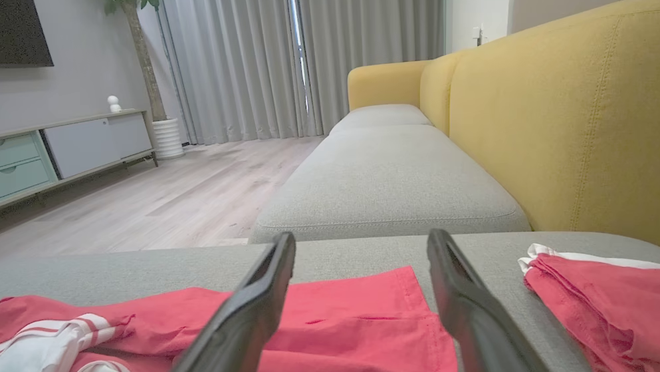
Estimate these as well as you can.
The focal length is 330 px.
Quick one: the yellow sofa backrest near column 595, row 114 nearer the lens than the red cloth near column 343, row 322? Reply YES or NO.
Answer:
NO
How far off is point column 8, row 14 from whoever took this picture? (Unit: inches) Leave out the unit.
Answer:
84.7
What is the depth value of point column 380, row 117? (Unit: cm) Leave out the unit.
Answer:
187.7
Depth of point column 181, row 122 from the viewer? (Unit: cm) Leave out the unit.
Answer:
398.0
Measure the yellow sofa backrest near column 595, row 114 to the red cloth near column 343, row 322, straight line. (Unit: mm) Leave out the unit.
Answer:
500
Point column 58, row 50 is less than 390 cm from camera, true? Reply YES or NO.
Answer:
YES
